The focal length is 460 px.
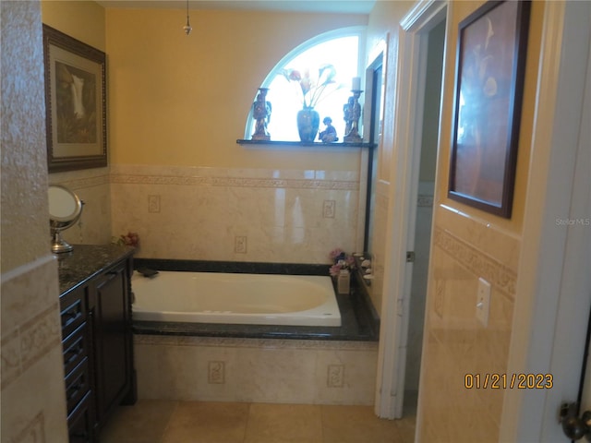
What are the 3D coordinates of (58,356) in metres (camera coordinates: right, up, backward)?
(-0.48, -0.27, -0.93)

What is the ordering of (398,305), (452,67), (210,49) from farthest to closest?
1. (210,49)
2. (398,305)
3. (452,67)

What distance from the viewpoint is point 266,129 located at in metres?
3.42

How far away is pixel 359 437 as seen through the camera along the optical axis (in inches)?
94.3

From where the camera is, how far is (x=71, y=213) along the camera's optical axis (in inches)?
92.9

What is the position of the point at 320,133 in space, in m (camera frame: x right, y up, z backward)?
(0.19, 0.65, -3.43)

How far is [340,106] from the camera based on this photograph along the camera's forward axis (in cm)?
352

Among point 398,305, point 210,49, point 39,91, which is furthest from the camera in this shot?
point 210,49

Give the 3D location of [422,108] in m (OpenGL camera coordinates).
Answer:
(0.62, 0.55, -2.26)

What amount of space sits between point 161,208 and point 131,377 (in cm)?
138

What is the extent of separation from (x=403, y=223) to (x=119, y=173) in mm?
2249

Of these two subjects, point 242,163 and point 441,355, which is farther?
point 242,163

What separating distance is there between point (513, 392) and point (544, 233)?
373mm

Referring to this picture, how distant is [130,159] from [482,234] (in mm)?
2910

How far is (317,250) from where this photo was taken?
11.8ft

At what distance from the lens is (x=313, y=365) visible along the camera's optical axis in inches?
105

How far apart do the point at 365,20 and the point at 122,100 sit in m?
1.88

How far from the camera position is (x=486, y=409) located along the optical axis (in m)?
1.20

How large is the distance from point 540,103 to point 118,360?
225 centimetres

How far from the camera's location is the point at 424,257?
8.94 ft

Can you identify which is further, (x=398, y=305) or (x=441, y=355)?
(x=398, y=305)

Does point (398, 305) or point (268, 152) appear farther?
point (268, 152)

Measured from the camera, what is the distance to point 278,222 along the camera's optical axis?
3564 millimetres
